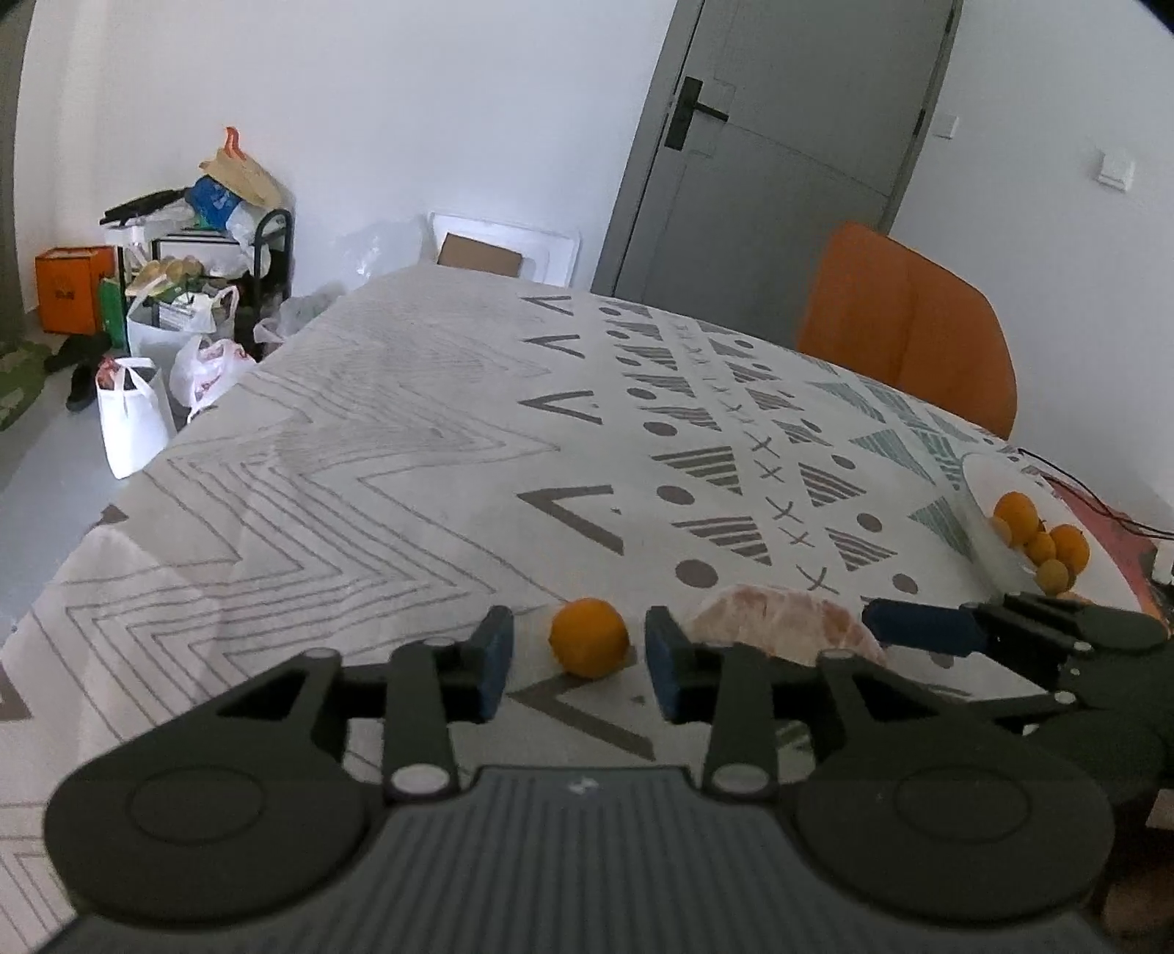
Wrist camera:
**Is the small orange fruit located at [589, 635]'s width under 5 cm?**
Yes

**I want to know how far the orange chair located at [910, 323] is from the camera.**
Approximately 74.1 cm.

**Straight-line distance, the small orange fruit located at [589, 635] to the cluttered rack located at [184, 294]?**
About 164.2 cm.

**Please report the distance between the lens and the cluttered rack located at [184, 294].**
Roughly 117.6 cm.

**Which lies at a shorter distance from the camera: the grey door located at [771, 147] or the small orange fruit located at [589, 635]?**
The small orange fruit, it seems.

